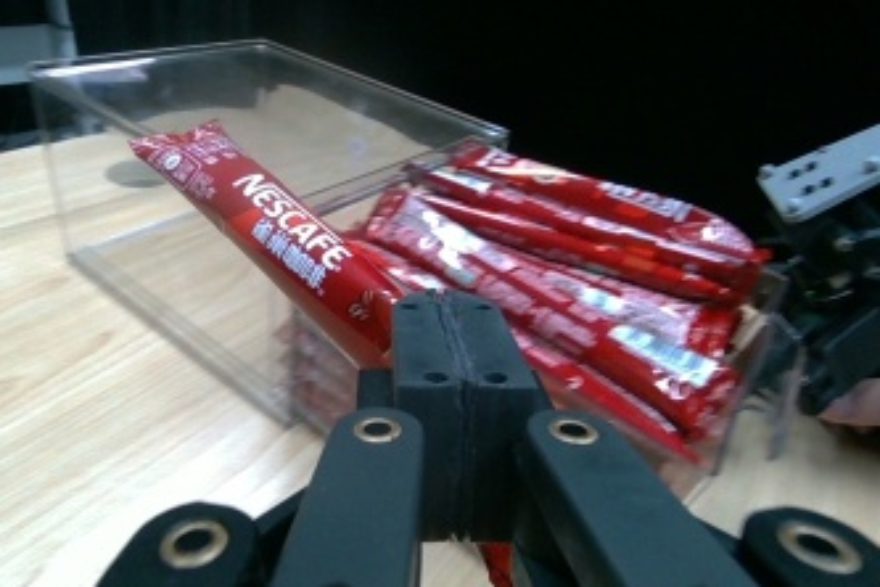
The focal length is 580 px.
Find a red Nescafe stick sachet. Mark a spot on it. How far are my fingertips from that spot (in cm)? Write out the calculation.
Where the fingertips would meet: pixel (432, 345), depth ≈ 11.4 cm
Red Nescafe stick sachet: pixel (654, 212), depth ≈ 24.5 cm
Ahead = object depth - fingertip depth = 24.5 - 11.4 = 13.1 cm
Right of the fingertips ≈ 10.6 cm
Down from the fingertips ≈ -4.8 cm
Distance = sqrt(ahead^2 + right^2 + down^2) = sqrt(13.1^2 + 10.6^2 + (-4.8)^2) = 17.5 cm
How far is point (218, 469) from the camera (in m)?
0.241
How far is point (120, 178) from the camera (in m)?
0.264
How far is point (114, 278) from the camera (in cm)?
31.1
